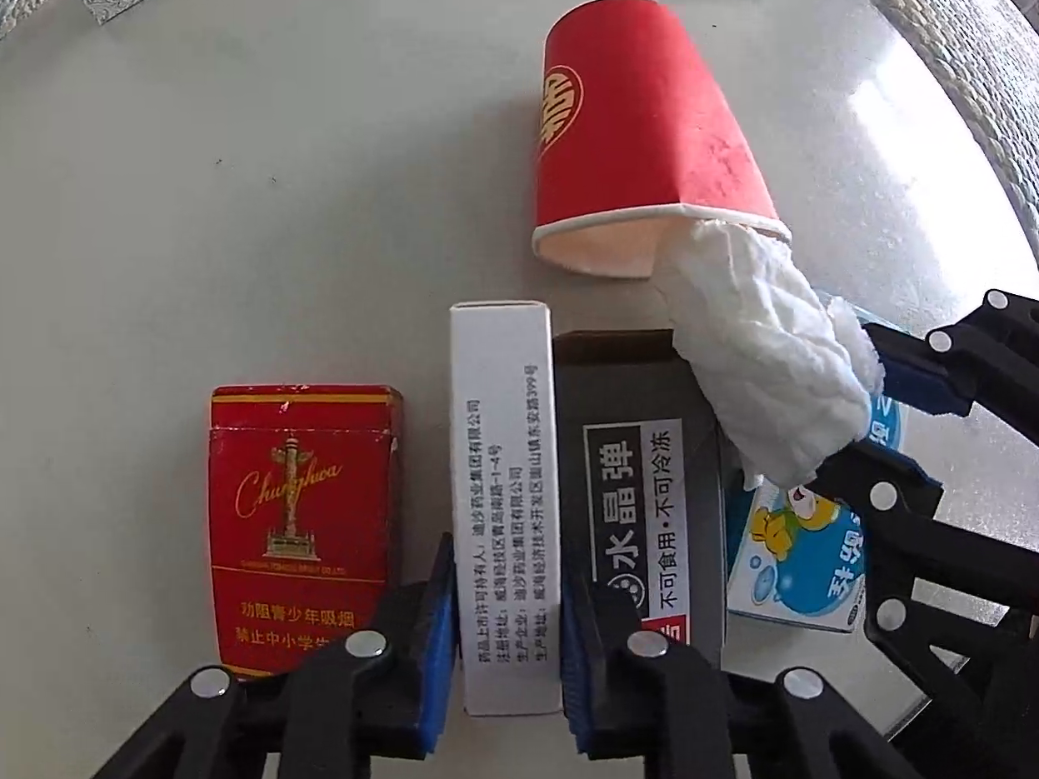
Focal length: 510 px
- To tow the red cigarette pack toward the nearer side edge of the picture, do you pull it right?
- No.
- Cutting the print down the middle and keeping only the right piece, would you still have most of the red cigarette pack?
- No.
